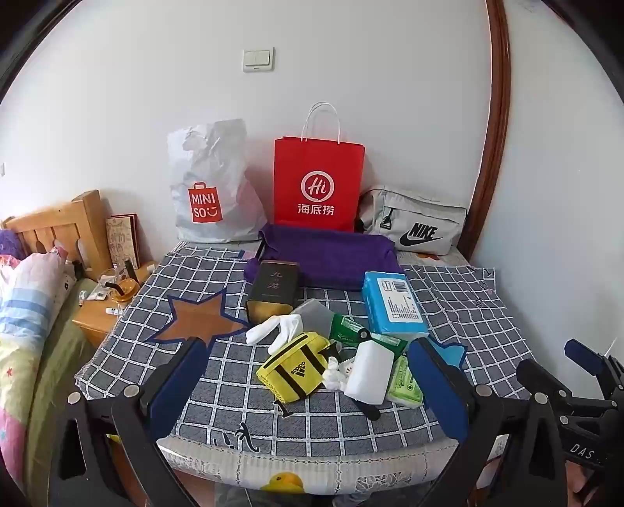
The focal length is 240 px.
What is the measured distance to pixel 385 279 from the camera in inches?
17.83

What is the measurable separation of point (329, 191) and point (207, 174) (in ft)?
1.014

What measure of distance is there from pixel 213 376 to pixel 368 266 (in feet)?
1.403

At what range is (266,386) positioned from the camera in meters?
0.292

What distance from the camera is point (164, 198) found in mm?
704

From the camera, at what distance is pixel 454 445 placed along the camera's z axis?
231 millimetres

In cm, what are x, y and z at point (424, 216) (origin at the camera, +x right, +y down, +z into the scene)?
(33.6, -15.6, 62.4)

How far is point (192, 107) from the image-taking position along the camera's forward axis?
0.542 m

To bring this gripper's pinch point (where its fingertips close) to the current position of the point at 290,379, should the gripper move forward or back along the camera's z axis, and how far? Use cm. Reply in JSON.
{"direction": "forward", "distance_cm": 17.0}

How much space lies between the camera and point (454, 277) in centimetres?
58.9

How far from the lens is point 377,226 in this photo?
660 millimetres

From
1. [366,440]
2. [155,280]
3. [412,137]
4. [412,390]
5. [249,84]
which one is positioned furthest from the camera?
[412,137]

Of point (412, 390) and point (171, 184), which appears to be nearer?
point (412, 390)

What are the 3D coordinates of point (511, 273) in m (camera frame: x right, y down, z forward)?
(0.662, 0.010, 0.571)

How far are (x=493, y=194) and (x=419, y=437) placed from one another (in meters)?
0.826

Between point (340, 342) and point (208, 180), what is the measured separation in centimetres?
44.5

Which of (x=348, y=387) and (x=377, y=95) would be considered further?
(x=377, y=95)

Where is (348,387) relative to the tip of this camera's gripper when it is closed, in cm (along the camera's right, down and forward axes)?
(5.3, 11.9, 15.4)

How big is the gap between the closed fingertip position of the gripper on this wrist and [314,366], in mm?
220

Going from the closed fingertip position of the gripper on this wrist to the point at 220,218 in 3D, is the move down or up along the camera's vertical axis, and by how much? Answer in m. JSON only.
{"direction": "up", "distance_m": 0.163}

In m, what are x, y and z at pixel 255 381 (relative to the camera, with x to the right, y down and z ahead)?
(-0.076, 0.161, 0.317)

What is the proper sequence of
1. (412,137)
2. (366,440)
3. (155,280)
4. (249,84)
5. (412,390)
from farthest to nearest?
1. (412,137)
2. (249,84)
3. (155,280)
4. (412,390)
5. (366,440)

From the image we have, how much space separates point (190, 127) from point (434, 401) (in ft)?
1.957

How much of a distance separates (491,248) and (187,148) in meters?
0.981

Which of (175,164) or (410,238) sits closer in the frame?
(175,164)

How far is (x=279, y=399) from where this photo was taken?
0.284 m

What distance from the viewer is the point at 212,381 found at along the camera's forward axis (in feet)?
1.007
